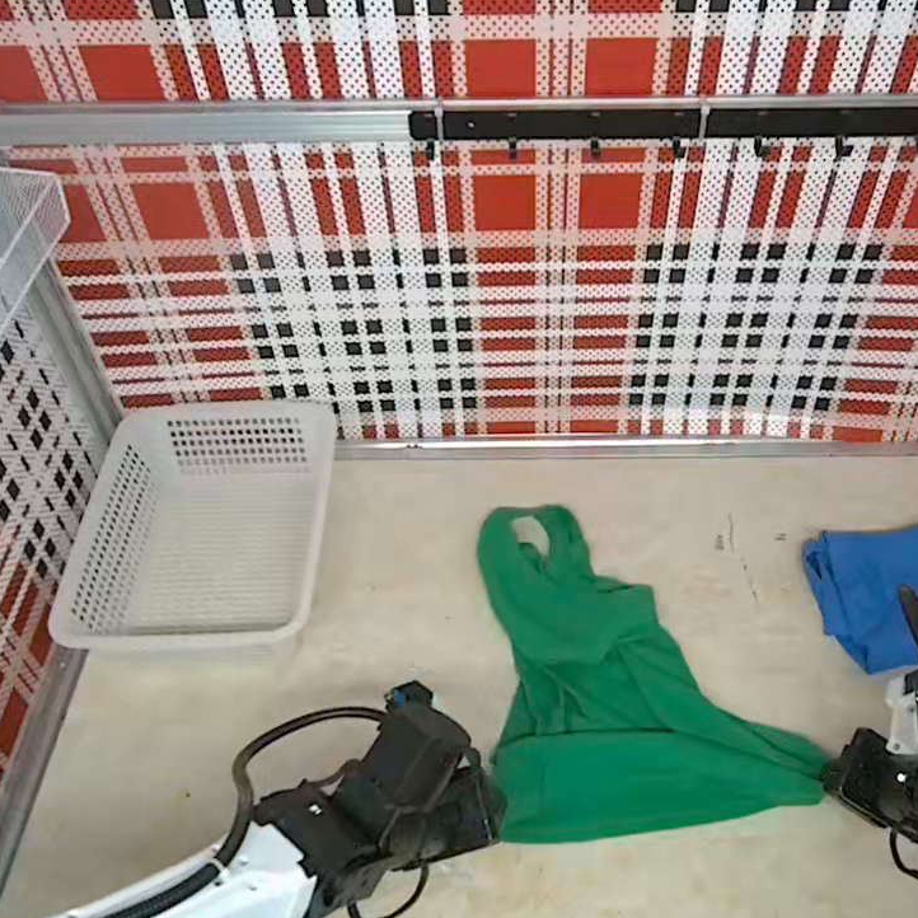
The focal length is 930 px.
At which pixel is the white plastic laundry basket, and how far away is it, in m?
(201, 528), 1.152 m
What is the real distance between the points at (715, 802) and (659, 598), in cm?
25.4
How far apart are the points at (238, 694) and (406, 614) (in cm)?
20.2
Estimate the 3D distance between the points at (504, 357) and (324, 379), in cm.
23.6
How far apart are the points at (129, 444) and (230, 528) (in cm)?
15.5
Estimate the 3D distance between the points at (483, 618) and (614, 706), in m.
0.19
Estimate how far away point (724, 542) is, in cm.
113.6
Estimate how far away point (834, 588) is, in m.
1.06
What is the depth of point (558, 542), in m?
1.12
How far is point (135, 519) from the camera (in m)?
1.11
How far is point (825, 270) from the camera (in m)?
1.08
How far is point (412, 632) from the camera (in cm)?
105.7
